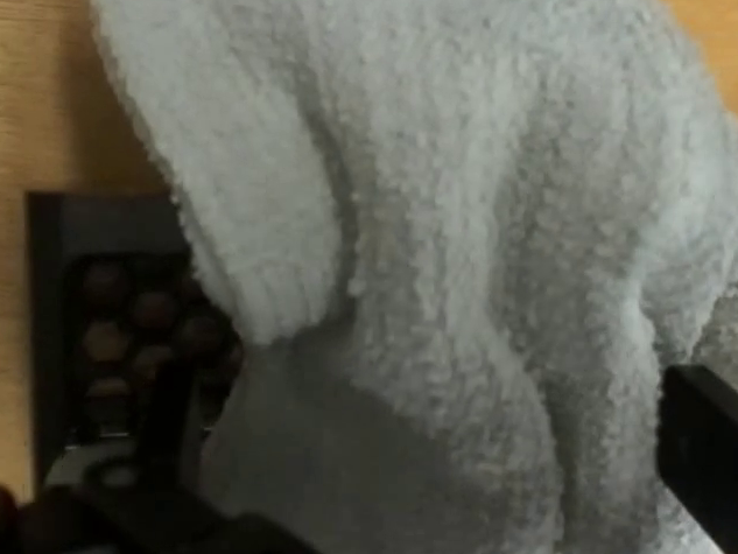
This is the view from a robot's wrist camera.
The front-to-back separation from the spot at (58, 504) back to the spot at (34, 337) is 5.7 inches.
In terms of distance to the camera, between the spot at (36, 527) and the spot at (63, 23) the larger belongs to the spot at (63, 23).
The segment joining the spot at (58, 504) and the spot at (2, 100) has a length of 6.8 inches.
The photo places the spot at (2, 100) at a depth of 9.7 inches.
